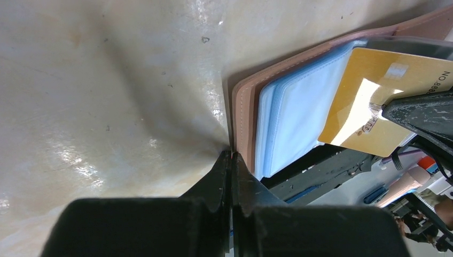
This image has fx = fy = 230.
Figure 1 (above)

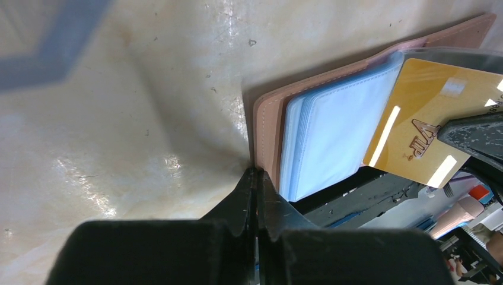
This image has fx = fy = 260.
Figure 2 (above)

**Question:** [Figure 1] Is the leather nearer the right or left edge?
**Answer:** Right

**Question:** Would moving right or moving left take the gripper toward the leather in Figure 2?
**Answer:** Right

